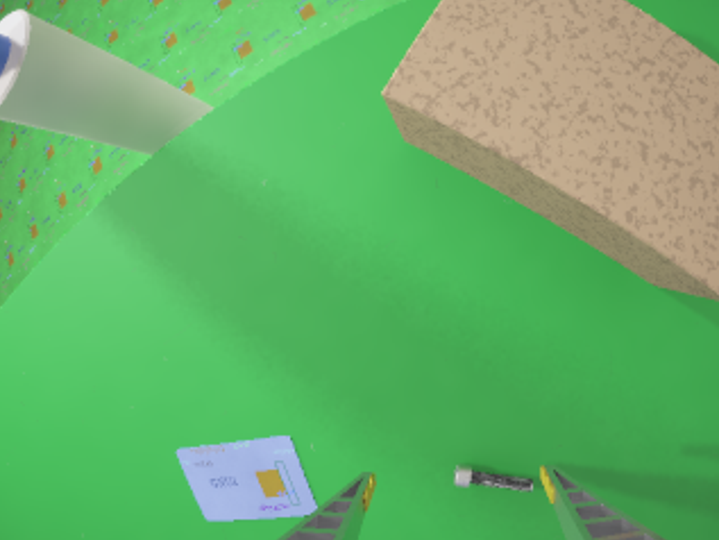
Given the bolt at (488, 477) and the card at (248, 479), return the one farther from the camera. The card
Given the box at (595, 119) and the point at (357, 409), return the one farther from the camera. The point at (357, 409)
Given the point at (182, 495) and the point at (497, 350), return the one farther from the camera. The point at (182, 495)
